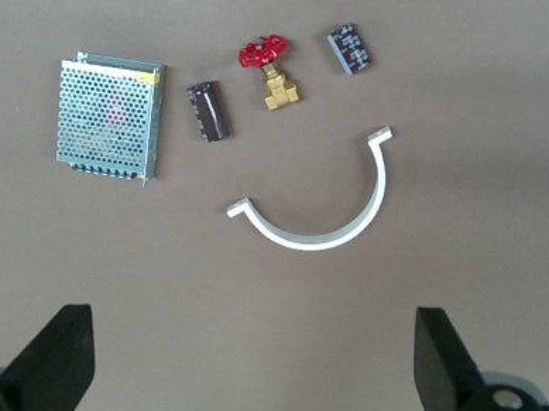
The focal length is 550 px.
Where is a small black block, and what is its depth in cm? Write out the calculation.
Location: (347, 48)
Edge pixels: (338, 27), (361, 71)
Size in the image = √((361 - 338)² + (71 - 27)²) = 50 px
Real size ≈ 5.0 cm
Depth = focal length · real size / size in the image = 550 · 5.0 / 50 = 55.0 cm
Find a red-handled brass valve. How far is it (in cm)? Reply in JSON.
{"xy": [271, 68], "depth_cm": 56.6}
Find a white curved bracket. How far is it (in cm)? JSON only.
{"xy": [318, 242], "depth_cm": 60.9}
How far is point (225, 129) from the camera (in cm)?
58.9
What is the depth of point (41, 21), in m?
0.595
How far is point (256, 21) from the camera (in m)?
0.581
